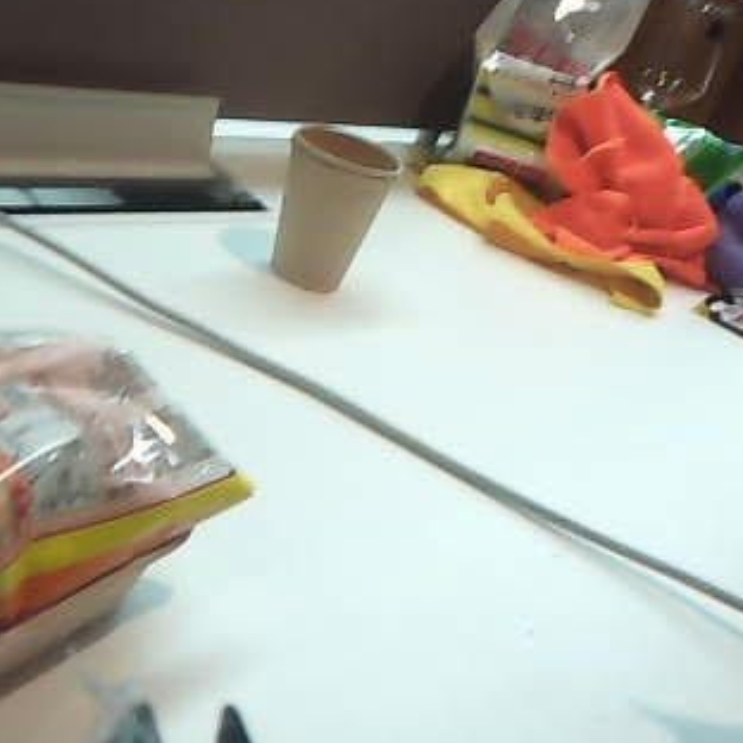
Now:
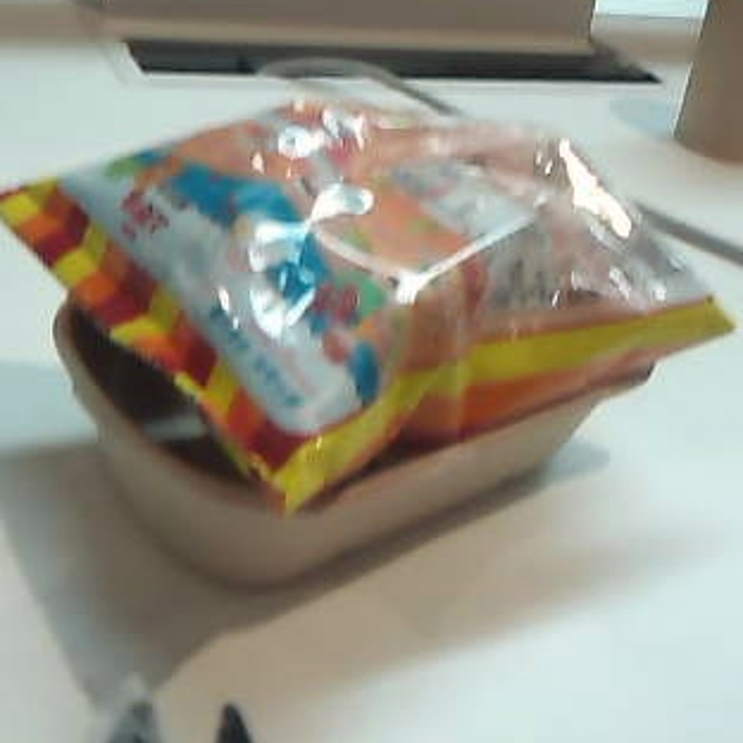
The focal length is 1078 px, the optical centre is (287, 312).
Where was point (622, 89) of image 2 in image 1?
[233, 218]
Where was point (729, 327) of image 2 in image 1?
[249, 492]
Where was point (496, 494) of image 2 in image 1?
[71, 640]
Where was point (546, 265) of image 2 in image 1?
[90, 470]
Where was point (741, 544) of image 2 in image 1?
[268, 658]
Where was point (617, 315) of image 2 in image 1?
[150, 502]
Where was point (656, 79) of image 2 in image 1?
[262, 207]
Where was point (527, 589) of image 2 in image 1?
[87, 726]
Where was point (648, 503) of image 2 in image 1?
[199, 631]
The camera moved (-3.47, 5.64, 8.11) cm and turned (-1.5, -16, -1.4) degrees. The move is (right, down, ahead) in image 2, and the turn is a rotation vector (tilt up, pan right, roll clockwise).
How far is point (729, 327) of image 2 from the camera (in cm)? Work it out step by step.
In image 1: (249, 492)
Lens distortion: small
With the camera's turn undone = (249, 492) rotated by (1.5, 16, 1.4) degrees = (551, 471)
Shift in x = 551 − 729 = -178 px
Pixels from centre = 551 − 287 = 264 px
Depth = (focal length × move right − pixels from centre × move ahead) ÷ shift = (1078 × (-3.47) − 264 × 8.11) ÷ (-178) = (-3740.66 − 2141.04) ÷ (-178) = -5881.7 ÷ (-178) = 33.0 cm
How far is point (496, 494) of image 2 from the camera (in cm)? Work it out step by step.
In image 1: (71, 640)
Lens distortion: small
With the camera's turn undone = (71, 640) rotated by (1.5, 16, 1.4) degrees = (368, 602)
Shift in x = 368 − 496 = -128 px
Pixels from centre = 368 − 287 = 81 px
Depth = (focal length × move right − pixels from centre × move ahead) ÷ shift = (1078 × (-3.47) − 81 × 8.11) ÷ (-128) = (-3740.66 − 656.91) ÷ (-128) = -4397.57 ÷ (-128) = 34.4 cm
